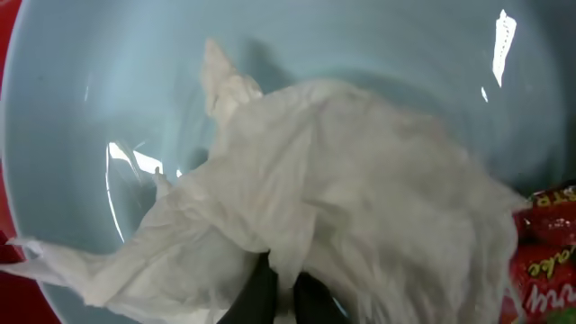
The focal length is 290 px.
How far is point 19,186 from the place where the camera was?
0.10m

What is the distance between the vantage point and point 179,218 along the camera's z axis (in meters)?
0.09

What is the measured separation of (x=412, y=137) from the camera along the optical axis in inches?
3.51

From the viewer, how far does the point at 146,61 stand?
9.5 cm

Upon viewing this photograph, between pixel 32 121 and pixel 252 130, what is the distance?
0.07 meters

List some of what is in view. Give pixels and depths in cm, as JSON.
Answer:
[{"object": "pale blue bowl", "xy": [90, 107], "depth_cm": 9.8}, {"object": "snack wrapper", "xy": [544, 243], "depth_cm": 8.2}]

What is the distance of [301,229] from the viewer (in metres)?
0.08

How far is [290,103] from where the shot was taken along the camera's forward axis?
0.302 feet

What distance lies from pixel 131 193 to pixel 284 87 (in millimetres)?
67

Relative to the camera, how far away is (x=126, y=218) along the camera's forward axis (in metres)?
0.11

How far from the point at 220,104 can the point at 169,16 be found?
3.1cm

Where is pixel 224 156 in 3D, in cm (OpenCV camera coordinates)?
(-2.0, -0.2, 9.2)

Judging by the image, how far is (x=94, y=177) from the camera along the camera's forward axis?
105 mm

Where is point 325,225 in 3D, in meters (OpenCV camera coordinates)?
(0.011, 0.018, 0.085)
